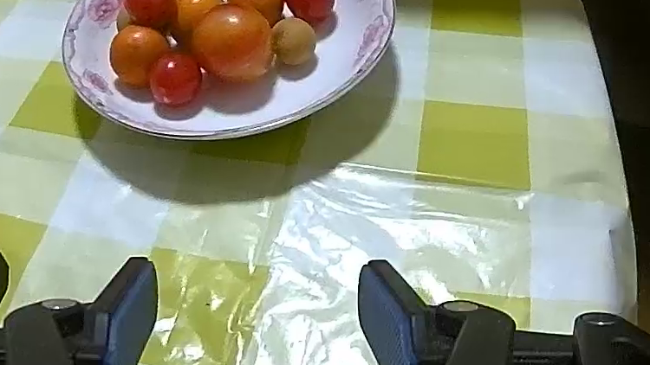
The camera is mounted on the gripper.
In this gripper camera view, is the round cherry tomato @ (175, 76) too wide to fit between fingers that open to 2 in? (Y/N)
N.
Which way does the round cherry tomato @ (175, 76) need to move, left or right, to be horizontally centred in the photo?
Right.
